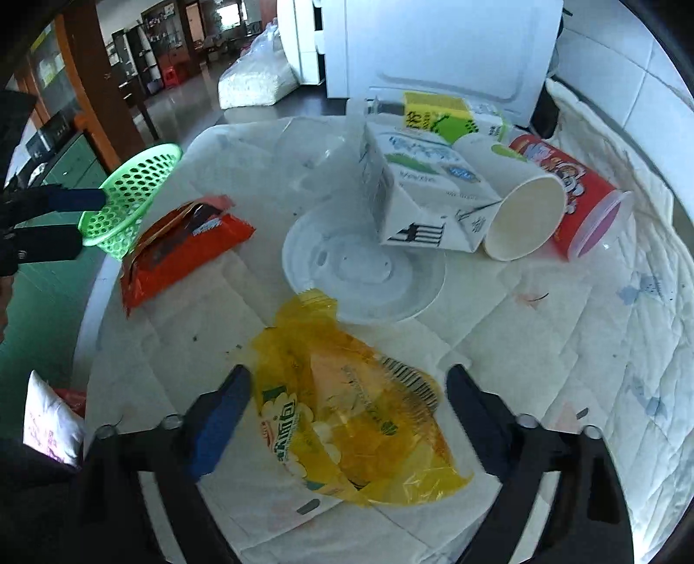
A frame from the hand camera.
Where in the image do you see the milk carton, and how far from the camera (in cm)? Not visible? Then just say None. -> 420,195, 12 cm
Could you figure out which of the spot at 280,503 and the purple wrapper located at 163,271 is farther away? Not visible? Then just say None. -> None
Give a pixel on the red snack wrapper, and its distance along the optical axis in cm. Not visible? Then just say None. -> 181,251, 14 cm
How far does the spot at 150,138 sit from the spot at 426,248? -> 301 cm
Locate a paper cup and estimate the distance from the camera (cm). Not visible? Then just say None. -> 525,212, 13 cm
